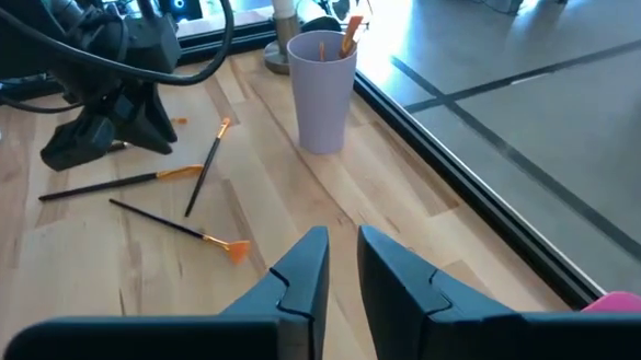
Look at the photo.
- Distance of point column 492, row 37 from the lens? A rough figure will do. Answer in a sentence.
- The estimated depth of point column 492, row 37 from the camera is 2.6 meters.
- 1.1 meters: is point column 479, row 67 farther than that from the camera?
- Yes
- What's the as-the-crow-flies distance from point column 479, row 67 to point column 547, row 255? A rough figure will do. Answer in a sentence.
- As the crow flies, point column 479, row 67 to point column 547, row 255 is 2.3 meters.
